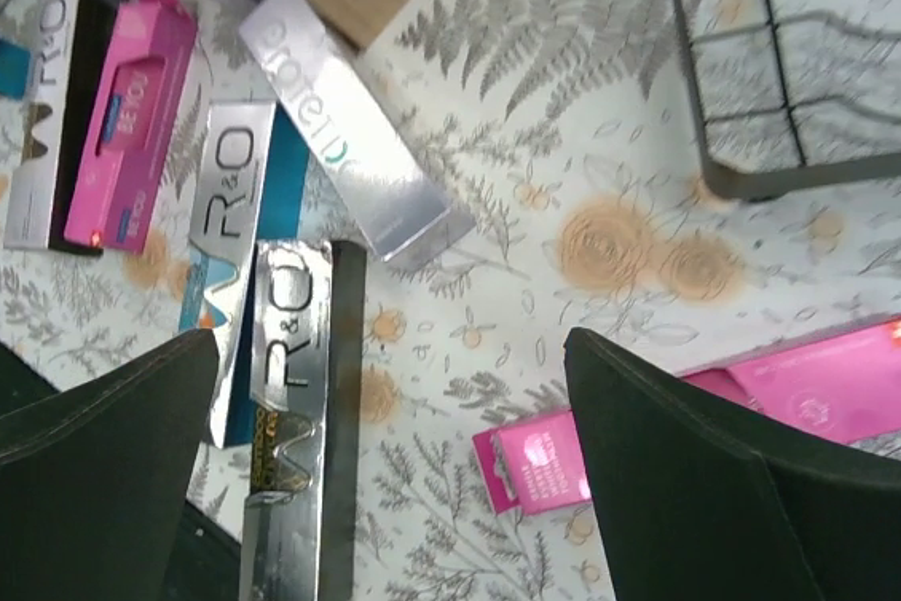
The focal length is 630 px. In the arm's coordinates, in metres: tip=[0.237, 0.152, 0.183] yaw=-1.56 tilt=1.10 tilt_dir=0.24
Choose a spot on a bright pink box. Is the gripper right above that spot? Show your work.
Bright pink box: at (834, 389)
Going straight down, the gripper lands at: (539, 358)
Gap right in the image ≈ 0.112 m
Gap up in the image ≈ -0.013 m
Image right, in the arm's axes = (cos(yaw), sin(yaw)) = (cos(-1.56), sin(-1.56)) = (0.011, -1.000)
Image up, in the arm's axes = (-sin(yaw), cos(yaw)) = (1.000, 0.011)
Move = gap right × image right + gap up × image up = 0.112 × (0.011, -1.000) + (-0.013) × (1.000, 0.011) = (-0.012, -0.112) m
Target = tip + move = (0.237, 0.152) + (-0.012, -0.112) = (0.225, 0.040) m
Distance to move = √((-0.012)² + (-0.112)²) = 0.113 m
Lined up (within 0.02 m)? 0.113 ≥ 0.02, so no
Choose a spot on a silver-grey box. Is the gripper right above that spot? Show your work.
Silver-grey box: at (295, 581)
Going straight down, the gripper lands at: (539, 358)
Gap right in the image ≈ -0.110 m
Gap up in the image ≈ -0.104 m
Image right, in the arm's axes = (cos(yaw), sin(yaw)) = (cos(-1.56), sin(-1.56)) = (0.011, -1.000)
Image up, in the arm's axes = (-sin(yaw), cos(yaw)) = (1.000, 0.011)
Move = gap right × image right + gap up × image up = -0.110 × (0.011, -1.000) + (-0.104) × (1.000, 0.011) = (-0.105, 0.109) m
Target = tip + move = (0.237, 0.152) + (-0.105, 0.109) = (0.132, 0.261) m
Distance to move = √((-0.105)² + 0.109²) = 0.151 m
Lined up (within 0.02 m)? 0.151 ≥ 0.02, so no
